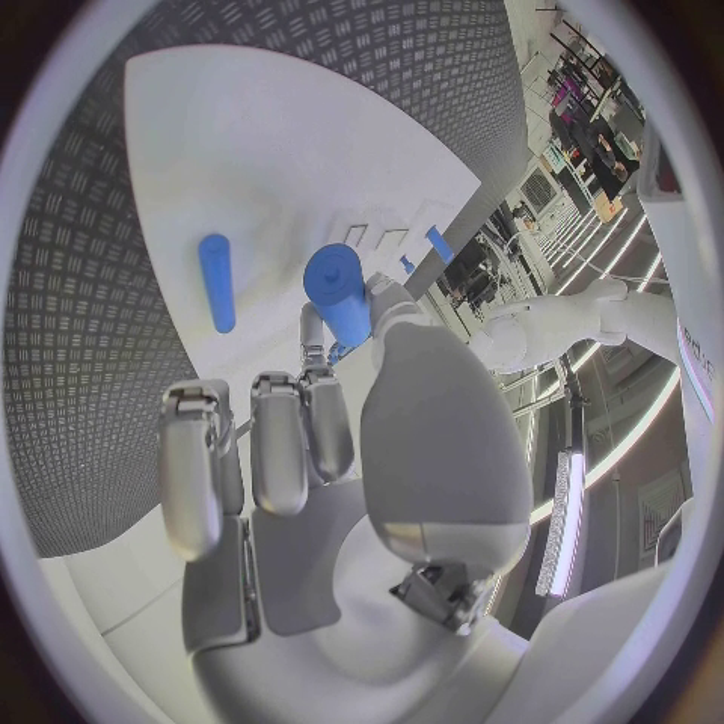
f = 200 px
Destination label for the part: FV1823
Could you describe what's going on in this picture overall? A silver and grey robotic hand reaches over a white surface, with a blue cylindrical object at its fingertips. Other blue pieces are on the surface, and a dark patterned material surrounds it. Another white robot arm and a cluttered room with bright strip lights show on the right.
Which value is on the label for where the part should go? The destination label reads FV1823.
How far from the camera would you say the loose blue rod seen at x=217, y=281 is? Approx. 7.9 cm
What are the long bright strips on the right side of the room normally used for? Lighting the room
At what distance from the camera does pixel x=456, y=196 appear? Approx. 22.4 cm
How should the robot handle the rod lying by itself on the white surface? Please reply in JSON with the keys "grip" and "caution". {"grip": "close the fingers and thumb around the middle of the rod", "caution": "approach slowly so it doesn't roll away"}
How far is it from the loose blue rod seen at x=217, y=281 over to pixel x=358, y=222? Approx. 9.5 cm
